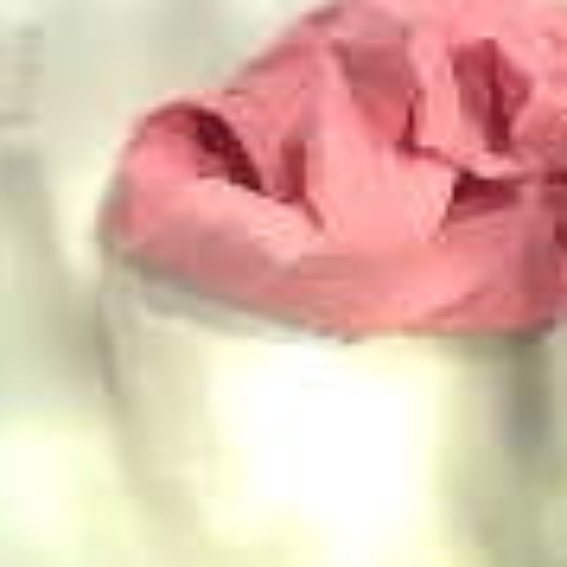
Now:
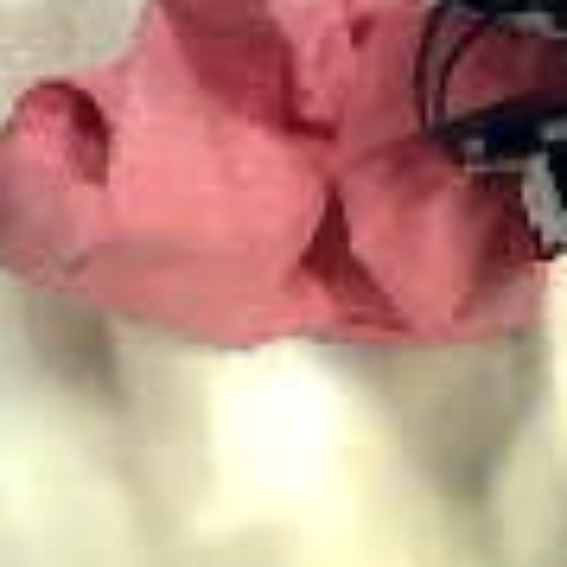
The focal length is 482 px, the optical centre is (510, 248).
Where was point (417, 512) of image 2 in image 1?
[428, 509]
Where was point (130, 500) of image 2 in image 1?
[146, 502]
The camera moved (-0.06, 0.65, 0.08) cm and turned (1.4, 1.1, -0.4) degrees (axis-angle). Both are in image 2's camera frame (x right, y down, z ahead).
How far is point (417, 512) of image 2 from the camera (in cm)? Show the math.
Same point in image 1: (428, 509)
Lens distortion: too large to triangulate
Estimated depth ≈ 25.4 cm
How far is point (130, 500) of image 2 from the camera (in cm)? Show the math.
Same point in image 1: (146, 502)
Lens distortion: too large to triangulate
Estimated depth ≈ 15.9 cm
